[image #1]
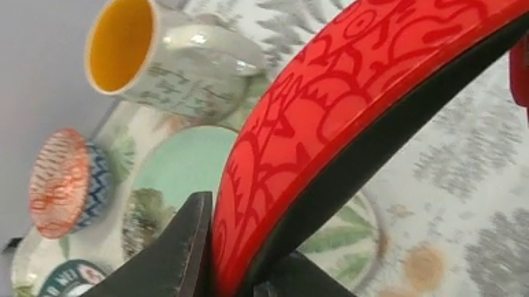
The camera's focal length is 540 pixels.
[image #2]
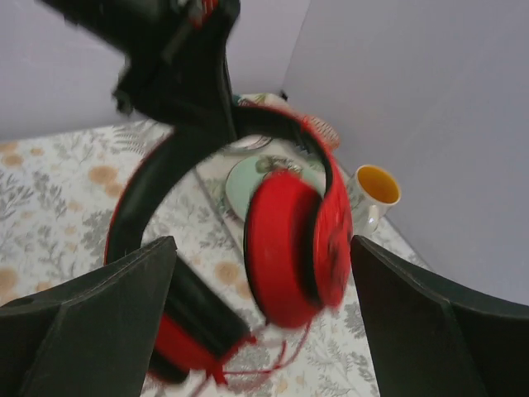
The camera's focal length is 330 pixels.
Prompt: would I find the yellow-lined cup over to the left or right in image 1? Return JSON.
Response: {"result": "left"}

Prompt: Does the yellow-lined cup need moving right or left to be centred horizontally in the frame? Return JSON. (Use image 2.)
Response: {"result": "left"}

